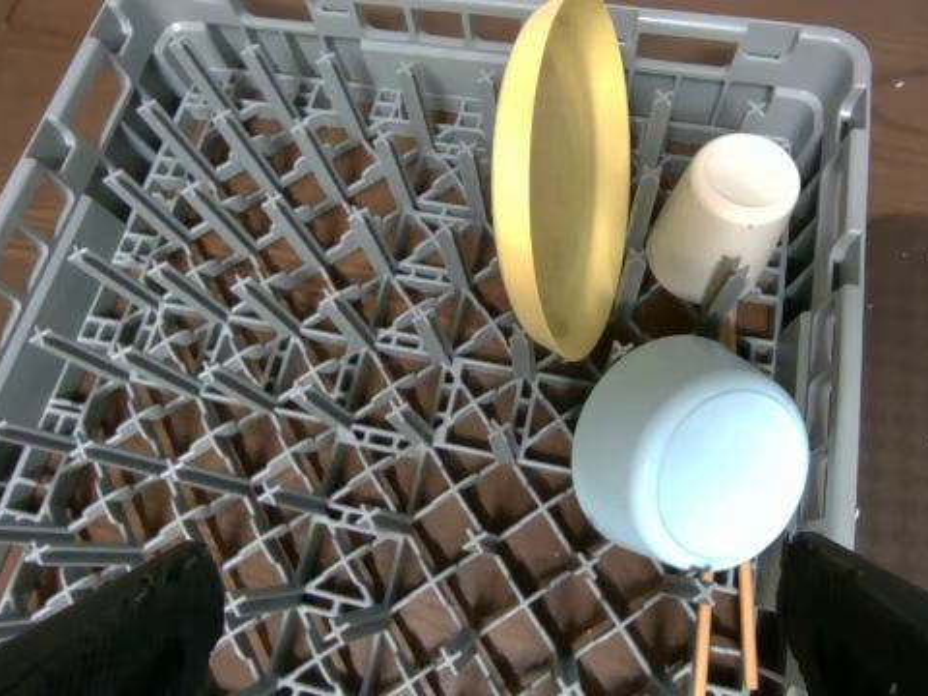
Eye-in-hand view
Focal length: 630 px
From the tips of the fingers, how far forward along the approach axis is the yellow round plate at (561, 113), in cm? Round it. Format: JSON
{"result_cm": 30}
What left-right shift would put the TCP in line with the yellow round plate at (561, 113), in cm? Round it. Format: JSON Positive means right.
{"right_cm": 4}
